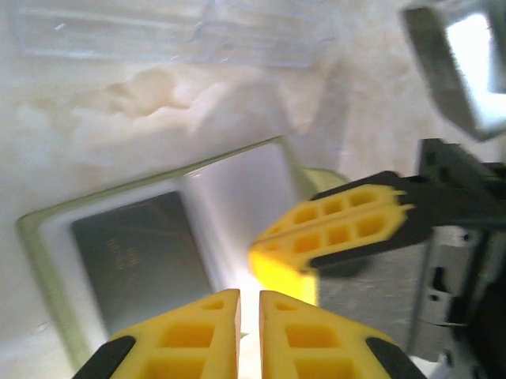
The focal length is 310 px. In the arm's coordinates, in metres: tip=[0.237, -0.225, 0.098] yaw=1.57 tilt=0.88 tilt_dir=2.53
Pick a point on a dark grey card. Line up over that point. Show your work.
Dark grey card: pixel (135, 257)
Where the gripper would land: (158, 288)
Gap right in the image ≈ -0.013 m
Gap up in the image ≈ 0.016 m
Image right, in the arm's axes = (cos(yaw), sin(yaw)) = (cos(1.57), sin(1.57)) = (0.001, 1.000)
Image up, in the arm's axes = (-sin(yaw), cos(yaw)) = (-1.000, 0.001)
Move = gap right * image right + gap up * image up = -0.013 * (0.001, 1.000) + 0.016 * (-1.000, 0.001) = (-0.016, -0.013) m
Goal = tip + move = (0.237, -0.225) + (-0.016, -0.013) = (0.221, -0.238) m
Length of the move = sqrt((-0.016)^2 + (-0.013)^2) = 0.021 m
Already lined up (within 0.02 m)? 0.021 >= 0.02, so no
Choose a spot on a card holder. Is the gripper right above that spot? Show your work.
Card holder: pixel (237, 185)
Where the gripper would land: (158, 288)
Gap right in the image ≈ 0.045 m
Gap up in the image ≈ 0.061 m
Image right, in the arm's axes = (cos(yaw), sin(yaw)) = (cos(1.57), sin(1.57)) = (0.001, 1.000)
Image up, in the arm's axes = (-sin(yaw), cos(yaw)) = (-1.000, 0.001)
Move = gap right * image right + gap up * image up = 0.045 * (0.001, 1.000) + 0.061 * (-1.000, 0.001) = (-0.061, 0.045) m
Goal = tip + move = (0.237, -0.225) + (-0.061, 0.045) = (0.176, -0.180) m
Length of the move = sqrt((-0.061)^2 + 0.045^2) = 0.076 m
Lined up (within 0.02 m)? 0.076 >= 0.02, so no
